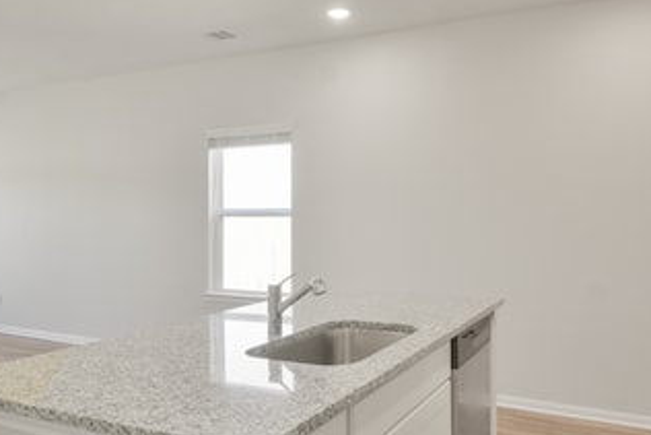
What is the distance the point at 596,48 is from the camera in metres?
3.75

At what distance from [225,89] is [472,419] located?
367cm

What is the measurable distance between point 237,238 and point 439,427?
338cm

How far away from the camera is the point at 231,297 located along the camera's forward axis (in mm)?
5217

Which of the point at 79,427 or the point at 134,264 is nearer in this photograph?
the point at 79,427

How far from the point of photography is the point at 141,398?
1400mm

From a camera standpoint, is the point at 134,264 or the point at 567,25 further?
the point at 134,264

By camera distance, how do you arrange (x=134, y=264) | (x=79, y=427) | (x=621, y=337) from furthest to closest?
(x=134, y=264)
(x=621, y=337)
(x=79, y=427)

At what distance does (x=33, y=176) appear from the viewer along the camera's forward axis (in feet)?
20.9

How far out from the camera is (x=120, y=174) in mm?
5820

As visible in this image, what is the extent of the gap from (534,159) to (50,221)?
4898mm

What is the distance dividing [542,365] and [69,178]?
485 centimetres

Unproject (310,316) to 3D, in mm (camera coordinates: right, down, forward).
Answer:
(-62, 414, 2483)

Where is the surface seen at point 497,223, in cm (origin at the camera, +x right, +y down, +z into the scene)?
(118, 4, 404)

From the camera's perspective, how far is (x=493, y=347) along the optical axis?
279 cm

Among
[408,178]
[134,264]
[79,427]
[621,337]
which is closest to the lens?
[79,427]

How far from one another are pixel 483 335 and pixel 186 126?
12.1 feet

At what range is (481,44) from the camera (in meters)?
4.10

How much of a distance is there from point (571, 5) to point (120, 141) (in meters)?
4.16

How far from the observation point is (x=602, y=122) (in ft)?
12.2

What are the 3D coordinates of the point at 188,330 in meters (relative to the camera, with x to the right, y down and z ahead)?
(-0.51, 0.42, 2.21)

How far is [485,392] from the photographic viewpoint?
268 cm
